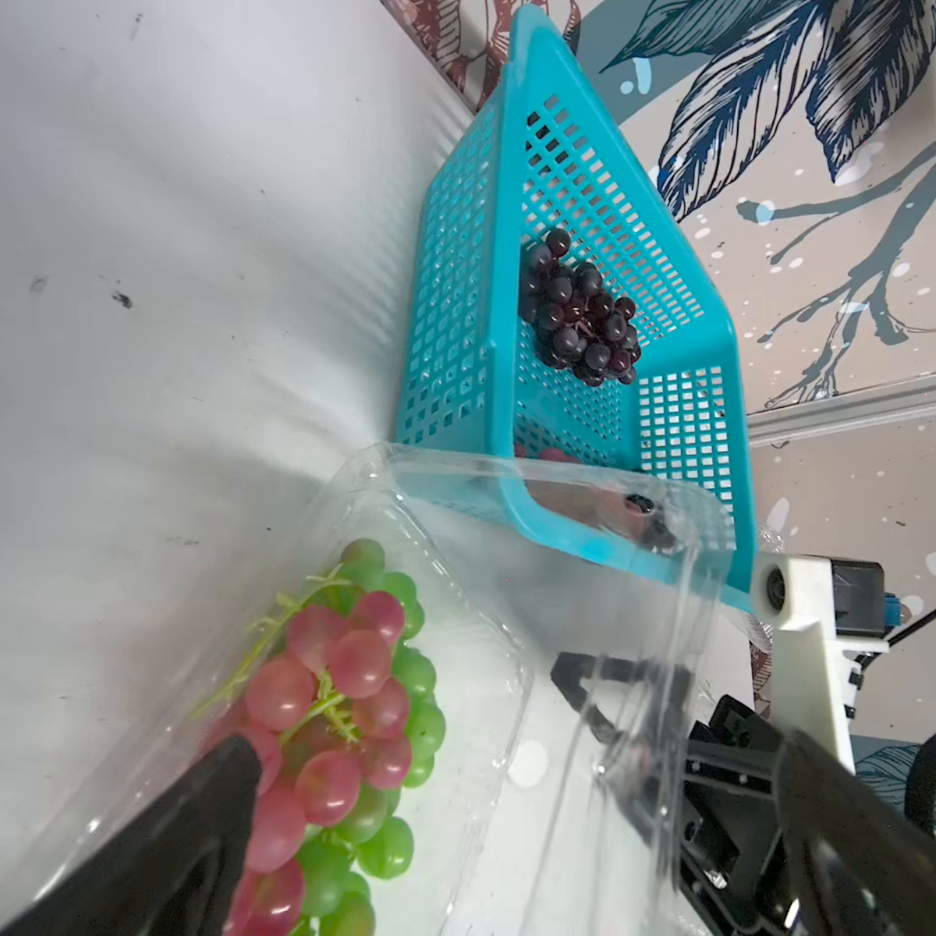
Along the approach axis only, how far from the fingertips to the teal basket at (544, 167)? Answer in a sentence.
In the pointing direction, the distance still to close between the jaws and the teal basket is 32.3 centimetres.
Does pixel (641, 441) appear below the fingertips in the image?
No.
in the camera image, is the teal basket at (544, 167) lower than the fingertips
No.
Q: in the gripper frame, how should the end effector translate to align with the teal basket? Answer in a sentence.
To aim the arm at the teal basket, jog it 2.1 centimetres right and 9.1 centimetres up.
